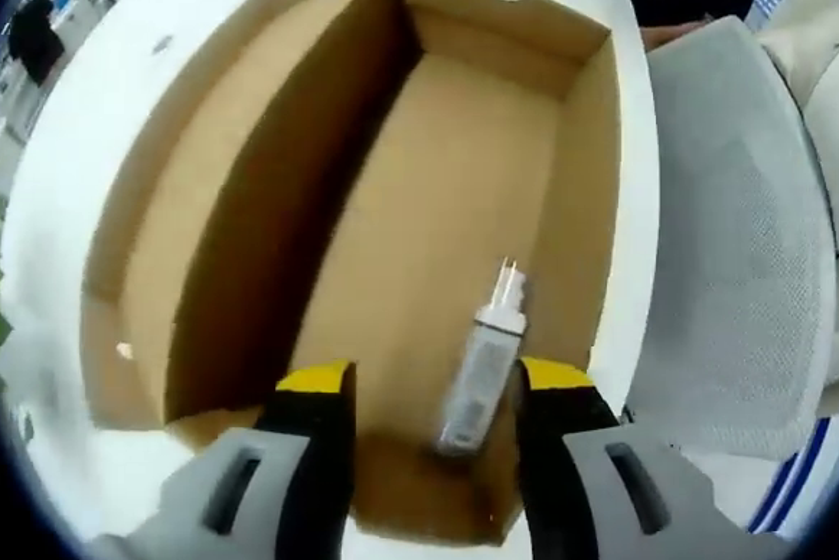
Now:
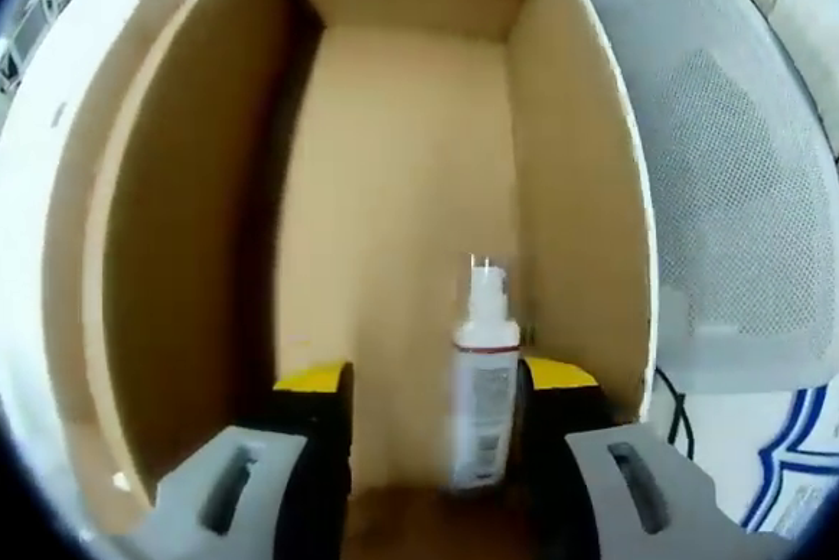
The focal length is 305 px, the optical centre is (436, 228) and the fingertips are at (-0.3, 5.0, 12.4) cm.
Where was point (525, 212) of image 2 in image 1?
[542, 241]
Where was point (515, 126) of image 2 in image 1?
[552, 176]
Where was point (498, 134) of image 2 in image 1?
[537, 179]
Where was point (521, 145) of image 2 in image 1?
[552, 189]
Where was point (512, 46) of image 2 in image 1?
[565, 106]
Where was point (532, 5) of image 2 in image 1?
[585, 75]
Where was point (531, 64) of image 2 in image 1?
[573, 125]
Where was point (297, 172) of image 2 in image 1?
[365, 180]
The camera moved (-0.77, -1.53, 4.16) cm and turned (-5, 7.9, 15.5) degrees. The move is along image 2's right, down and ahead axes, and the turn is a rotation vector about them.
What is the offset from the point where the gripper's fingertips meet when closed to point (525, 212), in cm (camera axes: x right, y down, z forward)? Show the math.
Same point in image 1: (542, 241)
Lens distortion: small
With the camera's turn undone = (542, 241) rotated by (5, -7.9, -15.5) degrees = (494, 192)
Shift in x = 494 − 525 = -31 px
Pixels from centre = 494 − 436 = 58 px
Depth = (focal length × move right − pixels from centre × move ahead) ÷ shift = (305 × (-0.77) − 58 × 4.16) ÷ (-31) = (-234.85 − 241.28) ÷ (-31) = -476.13 ÷ (-31) = 15.4 cm
Right of the camera = (x − centre x) × depth ÷ focal length = (525 − 436) × 15.4 ÷ 305 = 4.5 cm
Down from the camera = (y − centre y) × depth ÷ focal length = (212 − 228) × 15.4 ÷ 305 = -0.8 cm
From the fingertips = (right, down, depth) − fingertips = (4.5, -0.8, 15.4) − (-0.3, 5.0, 12.4) = (4.8, -5.8, 3.0) cm
Between the fingers? no
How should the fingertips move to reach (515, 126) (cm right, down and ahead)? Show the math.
Same point in image 1: (552, 176)
Lens distortion: too large to triangulate
Estimated depth ≈ 16.8 cm
Right of the camera ≈ 4.6 cm
Down from the camera ≈ -6.0 cm
From the fingertips = (right, down, depth) − fingertips = (4.6, -6.0, 16.8) − (-0.3, 5.0, 12.4) = (4.9, -11.0, 4.4) cm
Between the fingers? no
